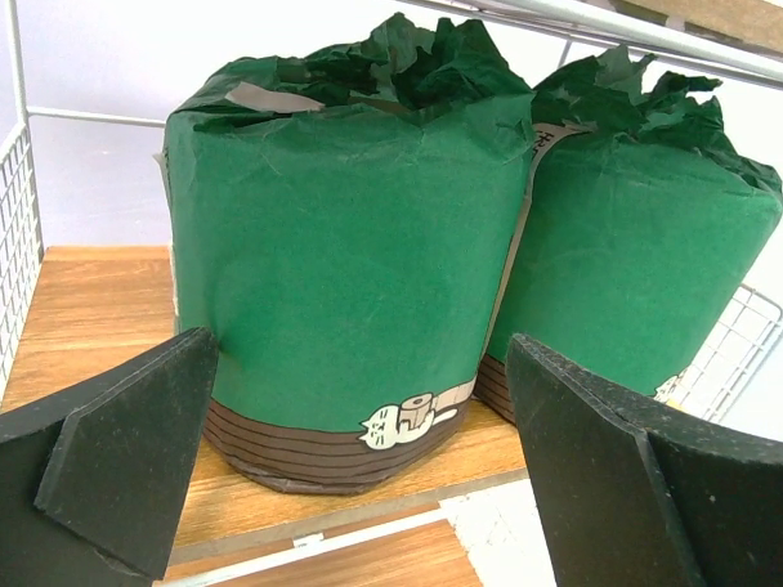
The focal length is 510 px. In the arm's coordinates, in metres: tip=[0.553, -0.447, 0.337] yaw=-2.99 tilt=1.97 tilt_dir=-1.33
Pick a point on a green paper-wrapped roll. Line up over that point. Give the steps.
Green paper-wrapped roll: at (345, 180)
Spot straight below the gripper: (357, 347)
Offset right in the image ≈ -0.012 m
Offset up in the image ≈ -0.007 m (measured parallel to the ground, though from here the point appears above the landing spot)
Image right, in the arm's axes = (cos(yaw), sin(yaw)) = (cos(-2.99), sin(-2.99)) = (-0.989, -0.151)
Image up, in the arm's axes = (-sin(yaw), cos(yaw)) = (0.151, -0.989)
Move = offset right · image right + offset up · image up = -0.012 · (-0.989, -0.151) + (-0.007) · (0.151, -0.989) = (0.011, 0.009) m
New position = tip + move = (0.553, -0.447) + (0.011, 0.009) = (0.564, -0.438) m
Distance to move = √(0.011² + 0.009²) = 0.014 m
Lined up before the move (within 0.02 m)? 0.014 < 0.02, so yes
